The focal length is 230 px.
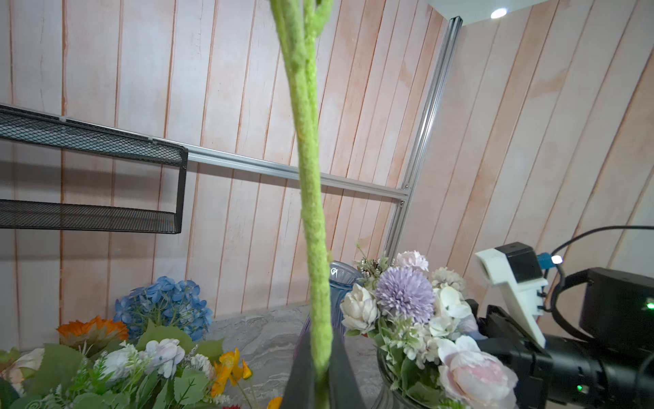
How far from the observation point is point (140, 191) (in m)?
0.461

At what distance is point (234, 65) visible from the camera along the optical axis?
0.500 metres

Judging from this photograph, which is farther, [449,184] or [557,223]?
[449,184]

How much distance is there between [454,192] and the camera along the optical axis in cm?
75.8

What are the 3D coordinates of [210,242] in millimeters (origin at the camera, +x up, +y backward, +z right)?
(-71, -558, -267)

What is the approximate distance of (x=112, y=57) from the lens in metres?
0.395

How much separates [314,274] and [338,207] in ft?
2.236

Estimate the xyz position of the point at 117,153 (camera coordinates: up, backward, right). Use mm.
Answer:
(76, -324, -287)

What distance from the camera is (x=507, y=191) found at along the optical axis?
0.647m

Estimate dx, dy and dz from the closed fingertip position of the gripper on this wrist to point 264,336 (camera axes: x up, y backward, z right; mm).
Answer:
(-233, -459, -134)

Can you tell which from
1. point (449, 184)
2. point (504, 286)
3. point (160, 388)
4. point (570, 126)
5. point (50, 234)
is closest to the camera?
point (504, 286)

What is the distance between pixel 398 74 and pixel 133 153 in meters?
0.740

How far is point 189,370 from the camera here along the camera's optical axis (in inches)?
13.21

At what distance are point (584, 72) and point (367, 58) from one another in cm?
51.7

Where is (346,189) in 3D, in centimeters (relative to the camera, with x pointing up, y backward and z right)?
(6.5, -75.4, 8.7)

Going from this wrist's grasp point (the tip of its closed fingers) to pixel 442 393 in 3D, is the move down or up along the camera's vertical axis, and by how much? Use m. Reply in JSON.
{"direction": "down", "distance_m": 0.106}

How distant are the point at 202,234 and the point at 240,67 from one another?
36.6 centimetres

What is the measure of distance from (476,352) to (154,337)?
49.3cm

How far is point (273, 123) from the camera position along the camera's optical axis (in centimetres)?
57.6

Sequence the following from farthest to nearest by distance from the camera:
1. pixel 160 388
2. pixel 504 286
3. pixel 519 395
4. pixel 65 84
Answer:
pixel 65 84 → pixel 160 388 → pixel 504 286 → pixel 519 395

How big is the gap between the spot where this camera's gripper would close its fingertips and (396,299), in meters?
0.167

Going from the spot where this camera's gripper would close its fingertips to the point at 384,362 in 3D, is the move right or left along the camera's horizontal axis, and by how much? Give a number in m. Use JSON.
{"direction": "right", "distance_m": 0.070}

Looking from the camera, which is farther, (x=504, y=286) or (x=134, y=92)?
(x=134, y=92)

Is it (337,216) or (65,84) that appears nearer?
(65,84)

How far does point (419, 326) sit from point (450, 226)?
2.080 feet

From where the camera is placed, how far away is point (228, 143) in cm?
53.1

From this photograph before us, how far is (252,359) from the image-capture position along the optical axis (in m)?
0.487
